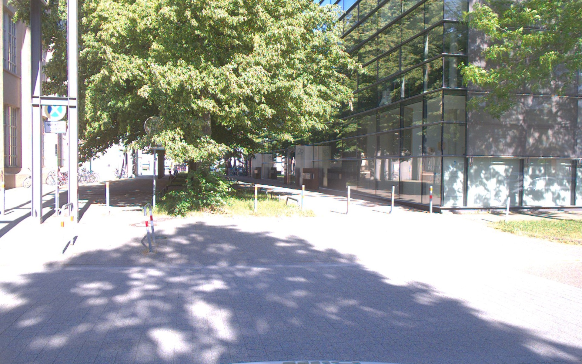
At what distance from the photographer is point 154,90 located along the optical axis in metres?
11.8

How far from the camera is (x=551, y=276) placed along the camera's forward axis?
26.8ft

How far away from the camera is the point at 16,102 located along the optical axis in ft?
98.5

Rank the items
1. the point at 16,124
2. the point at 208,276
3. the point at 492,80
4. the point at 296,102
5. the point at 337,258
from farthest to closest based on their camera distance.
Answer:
the point at 16,124 → the point at 296,102 → the point at 492,80 → the point at 337,258 → the point at 208,276

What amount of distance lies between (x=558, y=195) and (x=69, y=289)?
55.3ft

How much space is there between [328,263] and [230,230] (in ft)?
12.8

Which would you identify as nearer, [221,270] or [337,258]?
[221,270]

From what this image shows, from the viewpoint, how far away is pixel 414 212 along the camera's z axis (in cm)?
1679

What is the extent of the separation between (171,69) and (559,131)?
1361 cm

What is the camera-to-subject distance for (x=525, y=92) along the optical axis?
1702 centimetres

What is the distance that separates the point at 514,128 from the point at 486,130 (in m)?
1.09

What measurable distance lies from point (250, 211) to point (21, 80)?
22992 mm

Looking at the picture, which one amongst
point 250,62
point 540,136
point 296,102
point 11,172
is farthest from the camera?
point 11,172

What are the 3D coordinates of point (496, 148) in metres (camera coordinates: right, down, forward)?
(6.91, -1.01, 16.84)

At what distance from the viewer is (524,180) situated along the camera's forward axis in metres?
17.4

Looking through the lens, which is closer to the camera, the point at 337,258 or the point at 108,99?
the point at 337,258

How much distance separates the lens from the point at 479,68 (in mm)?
13914

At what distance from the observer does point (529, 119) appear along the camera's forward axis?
17.1 metres

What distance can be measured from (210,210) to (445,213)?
7.77m

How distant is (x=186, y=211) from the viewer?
48.2 feet

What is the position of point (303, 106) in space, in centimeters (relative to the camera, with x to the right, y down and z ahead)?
(26, -233, 1660)

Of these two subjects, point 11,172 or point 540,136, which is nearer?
point 540,136

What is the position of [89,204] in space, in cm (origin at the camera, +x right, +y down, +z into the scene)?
(-789, 94, 1869)
